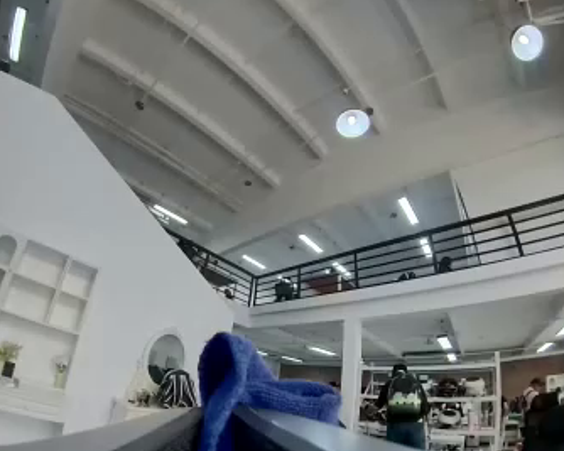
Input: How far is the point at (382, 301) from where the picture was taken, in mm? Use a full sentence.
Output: The camera is separated from the point at (382, 301) by 3688 millimetres.
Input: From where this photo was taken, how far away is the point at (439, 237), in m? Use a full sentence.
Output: From the lens, the point at (439, 237) is about 4.000 metres away.
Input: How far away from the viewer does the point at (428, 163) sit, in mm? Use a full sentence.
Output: The point at (428, 163) appears at a camera distance of 4536 millimetres.
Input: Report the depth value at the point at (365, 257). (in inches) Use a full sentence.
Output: The point at (365, 257) sits 179.2 inches from the camera.
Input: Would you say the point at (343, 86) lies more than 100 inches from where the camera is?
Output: Yes
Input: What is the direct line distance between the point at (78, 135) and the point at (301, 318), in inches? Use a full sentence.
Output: Going straight from the point at (78, 135) to the point at (301, 318) covers 170.0 inches.
